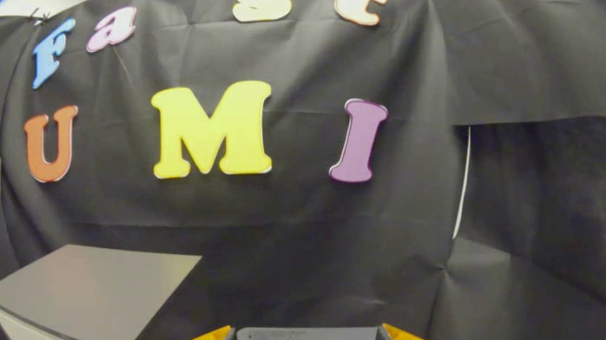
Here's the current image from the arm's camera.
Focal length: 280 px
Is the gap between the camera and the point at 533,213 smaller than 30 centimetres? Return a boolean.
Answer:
False
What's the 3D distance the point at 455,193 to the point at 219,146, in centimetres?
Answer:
Around 74 centimetres.
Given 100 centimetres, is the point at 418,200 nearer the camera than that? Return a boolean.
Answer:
True
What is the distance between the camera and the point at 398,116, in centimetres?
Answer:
Around 82 centimetres.
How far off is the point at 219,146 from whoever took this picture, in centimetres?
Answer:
Around 78 centimetres.
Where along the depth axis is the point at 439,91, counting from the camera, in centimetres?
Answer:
Around 81 centimetres.
